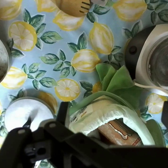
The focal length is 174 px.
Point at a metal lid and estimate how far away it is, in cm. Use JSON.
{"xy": [21, 113], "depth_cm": 52.8}
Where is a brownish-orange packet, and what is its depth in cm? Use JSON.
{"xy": [118, 135], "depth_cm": 41.9}
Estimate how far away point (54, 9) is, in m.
0.461
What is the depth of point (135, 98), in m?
0.531
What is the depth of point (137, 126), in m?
0.327
